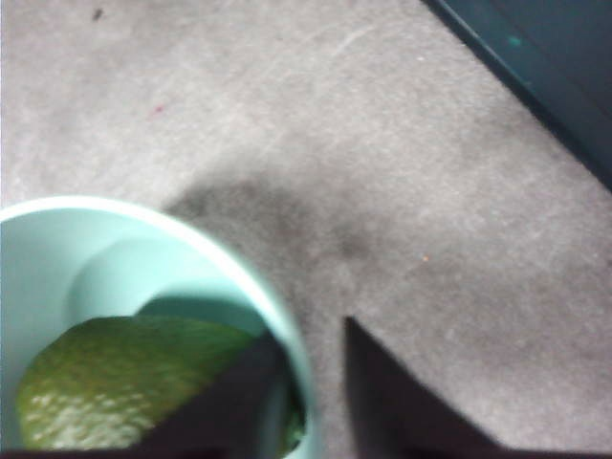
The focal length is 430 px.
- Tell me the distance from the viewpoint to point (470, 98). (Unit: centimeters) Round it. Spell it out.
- fourteen centimetres
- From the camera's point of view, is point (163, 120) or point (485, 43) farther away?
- point (163, 120)
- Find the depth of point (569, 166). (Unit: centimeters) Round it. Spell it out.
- fourteen centimetres
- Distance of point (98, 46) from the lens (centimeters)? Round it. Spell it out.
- sixteen centimetres
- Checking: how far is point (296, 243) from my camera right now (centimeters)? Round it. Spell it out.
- fifteen centimetres
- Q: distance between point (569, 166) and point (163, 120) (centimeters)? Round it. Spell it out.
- fourteen centimetres
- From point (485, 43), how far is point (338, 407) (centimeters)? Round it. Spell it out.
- thirteen centimetres
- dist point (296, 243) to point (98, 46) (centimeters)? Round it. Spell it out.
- eleven centimetres
